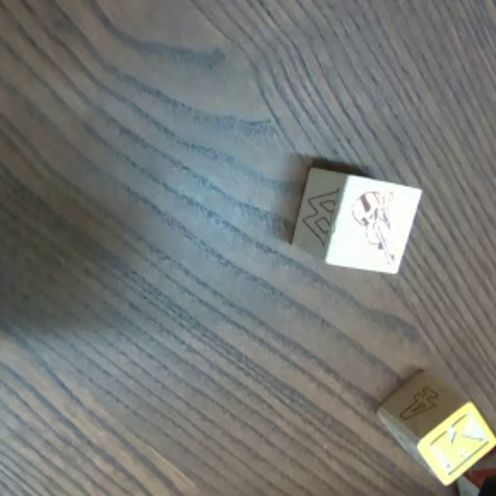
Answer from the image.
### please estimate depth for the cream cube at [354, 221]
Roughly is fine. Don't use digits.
Nineteen centimetres.

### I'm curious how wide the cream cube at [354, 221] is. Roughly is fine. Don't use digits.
Four centimetres.

